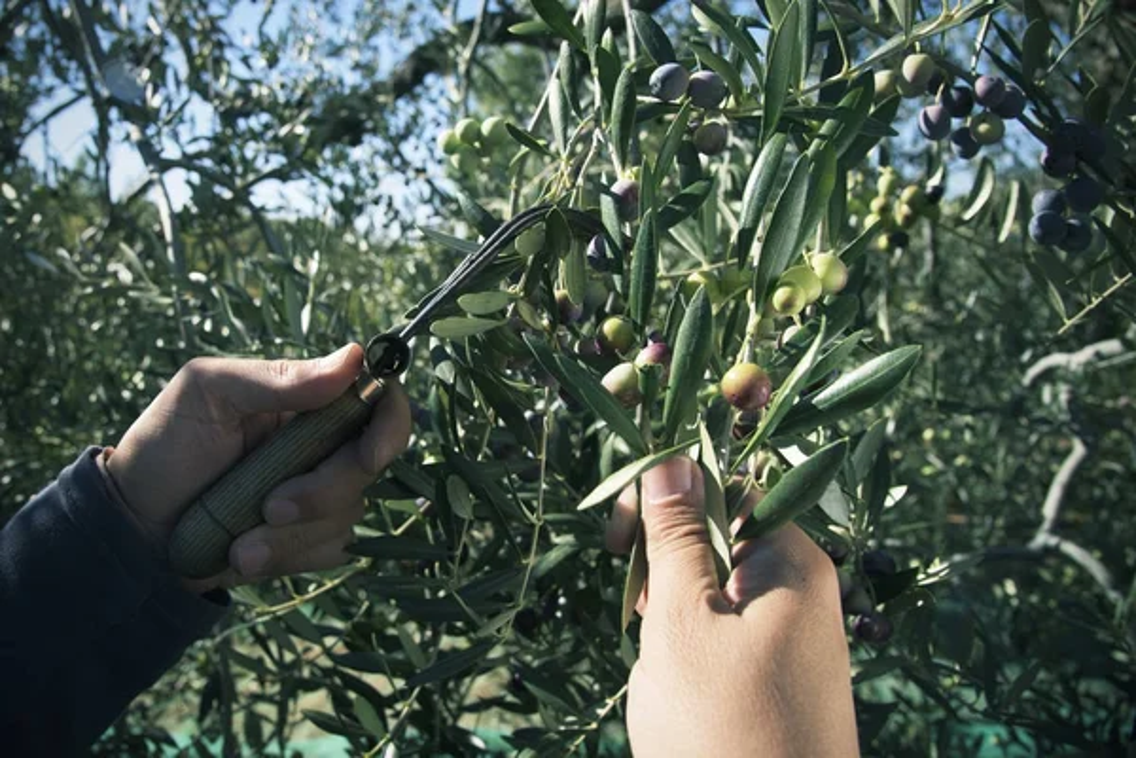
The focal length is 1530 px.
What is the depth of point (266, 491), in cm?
56.2
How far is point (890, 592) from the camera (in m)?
0.604
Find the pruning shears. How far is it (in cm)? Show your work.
Pixel: (324, 421)
Edge pixels: (173, 565), (548, 205)
Span in pixels = sqrt((548 - 173)**2 + (565 - 205)**2) = 520 px
Real span ~ 19.1 cm
Depth = focal length * real span / span in pixels = 1530 * 19.1 / 520 = 56.2 cm
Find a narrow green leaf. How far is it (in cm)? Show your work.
Pixel: (714, 505)
Edge pixels: (703, 423), (724, 584)
Span in pixels = sqrt((724 - 703)**2 + (584 - 423)**2) = 162 px
Real span ~ 4.9 cm
Depth = focal length * real span / span in pixels = 1530 * 4.9 / 162 = 46.3 cm
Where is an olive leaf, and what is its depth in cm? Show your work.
Pixel: (782, 230)
Edge pixels: (758, 306), (807, 154)
Span in pixels = sqrt((807 - 758)**2 + (306 - 154)**2) = 160 px
Real span ~ 5.1 cm
Depth = focal length * real span / span in pixels = 1530 * 5.1 / 160 = 48.8 cm
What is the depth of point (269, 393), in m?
0.589
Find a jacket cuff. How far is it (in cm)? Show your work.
Pixel: (133, 554)
Edge pixels: (65, 470), (201, 635)
Span in pixels = sqrt((201 - 65)**2 + (635 - 470)**2) = 214 px
Real span ~ 8.7 cm
Depth = focal length * real span / span in pixels = 1530 * 8.7 / 214 = 62.2 cm
